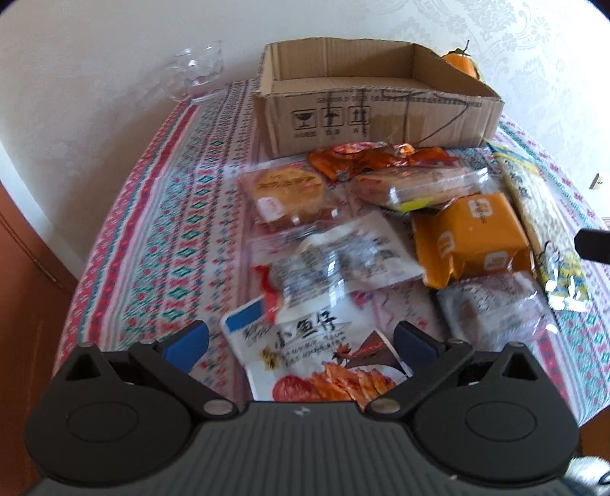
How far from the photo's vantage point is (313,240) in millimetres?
183

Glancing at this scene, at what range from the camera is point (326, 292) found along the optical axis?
0.525ft

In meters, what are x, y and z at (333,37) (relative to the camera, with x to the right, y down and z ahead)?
(0.048, -0.344, 0.350)

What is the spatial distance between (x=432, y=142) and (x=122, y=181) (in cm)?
64.6

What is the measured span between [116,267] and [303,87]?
1.137 feet

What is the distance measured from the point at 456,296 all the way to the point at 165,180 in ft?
0.920

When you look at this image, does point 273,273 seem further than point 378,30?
No

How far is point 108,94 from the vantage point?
0.400 meters

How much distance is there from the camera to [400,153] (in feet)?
0.687

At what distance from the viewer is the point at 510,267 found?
0.485 ft

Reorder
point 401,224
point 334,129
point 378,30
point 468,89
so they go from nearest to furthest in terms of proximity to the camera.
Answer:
point 401,224
point 334,129
point 468,89
point 378,30

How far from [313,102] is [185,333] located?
0.200 metres

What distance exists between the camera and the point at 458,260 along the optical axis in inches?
6.07

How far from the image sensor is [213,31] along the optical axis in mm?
357

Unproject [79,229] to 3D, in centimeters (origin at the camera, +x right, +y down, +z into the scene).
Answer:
(-66.2, -7.9, 65.1)

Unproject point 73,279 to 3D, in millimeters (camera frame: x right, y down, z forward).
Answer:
(-736, 75, 691)

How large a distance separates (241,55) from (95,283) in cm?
43.5

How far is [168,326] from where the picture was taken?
0.542 ft

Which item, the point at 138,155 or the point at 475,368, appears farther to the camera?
the point at 138,155

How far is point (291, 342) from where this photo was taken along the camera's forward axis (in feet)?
0.488

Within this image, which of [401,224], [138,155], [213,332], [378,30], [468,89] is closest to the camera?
[213,332]

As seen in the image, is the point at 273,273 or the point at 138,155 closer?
the point at 273,273

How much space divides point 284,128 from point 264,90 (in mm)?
55
